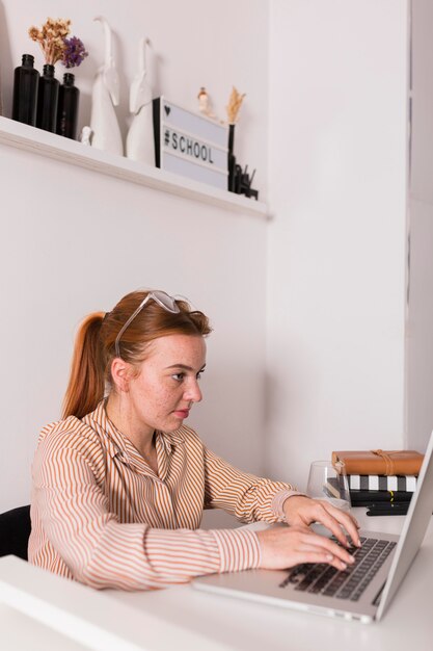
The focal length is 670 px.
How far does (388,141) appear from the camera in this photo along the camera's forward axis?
7.72 ft

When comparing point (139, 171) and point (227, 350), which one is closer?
point (139, 171)

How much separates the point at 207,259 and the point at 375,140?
740 mm

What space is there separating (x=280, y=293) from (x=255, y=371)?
0.33 metres

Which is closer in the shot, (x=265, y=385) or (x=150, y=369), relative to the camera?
(x=150, y=369)

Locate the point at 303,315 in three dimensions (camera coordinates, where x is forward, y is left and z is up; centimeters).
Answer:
(255, -33, 4)

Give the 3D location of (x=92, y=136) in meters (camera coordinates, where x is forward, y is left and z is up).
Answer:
(1.91, 0.35, 0.54)

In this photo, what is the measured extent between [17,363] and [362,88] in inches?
62.4

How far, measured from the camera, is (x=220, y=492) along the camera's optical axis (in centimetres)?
157

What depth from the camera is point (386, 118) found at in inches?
92.9

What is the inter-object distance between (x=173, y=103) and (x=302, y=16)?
0.79 meters

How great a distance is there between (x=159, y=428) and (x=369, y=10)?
5.96ft

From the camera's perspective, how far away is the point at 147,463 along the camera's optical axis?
4.73ft

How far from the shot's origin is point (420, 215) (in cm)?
233

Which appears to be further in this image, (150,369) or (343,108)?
(343,108)

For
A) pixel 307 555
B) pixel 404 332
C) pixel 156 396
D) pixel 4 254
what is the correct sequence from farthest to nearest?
pixel 404 332, pixel 4 254, pixel 156 396, pixel 307 555

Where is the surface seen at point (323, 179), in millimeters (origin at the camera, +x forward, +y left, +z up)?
(2523, -405, 553)

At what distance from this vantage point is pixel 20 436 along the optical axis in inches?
68.7

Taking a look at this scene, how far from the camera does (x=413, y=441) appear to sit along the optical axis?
89.7 inches

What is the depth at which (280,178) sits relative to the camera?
2.64 meters

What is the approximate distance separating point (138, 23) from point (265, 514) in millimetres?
1587

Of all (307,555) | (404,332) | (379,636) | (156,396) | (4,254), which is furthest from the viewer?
(404,332)

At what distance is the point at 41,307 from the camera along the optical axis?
1796 mm
